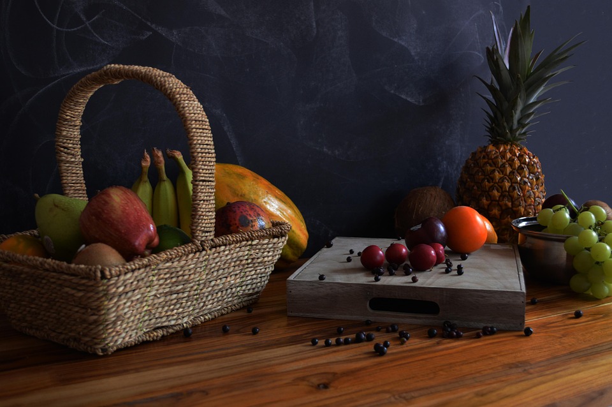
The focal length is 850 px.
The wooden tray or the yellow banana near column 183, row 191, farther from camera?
yellow banana
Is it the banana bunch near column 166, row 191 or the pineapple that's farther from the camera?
pineapple
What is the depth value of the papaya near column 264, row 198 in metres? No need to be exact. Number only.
1.14
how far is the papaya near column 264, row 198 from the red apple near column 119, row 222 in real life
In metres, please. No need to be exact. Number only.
0.30
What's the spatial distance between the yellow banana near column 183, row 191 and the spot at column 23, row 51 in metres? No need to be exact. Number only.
0.26
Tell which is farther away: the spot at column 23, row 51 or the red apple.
spot at column 23, row 51
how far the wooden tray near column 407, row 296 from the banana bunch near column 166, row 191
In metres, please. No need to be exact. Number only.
0.34
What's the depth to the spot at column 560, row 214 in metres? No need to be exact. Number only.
1.05
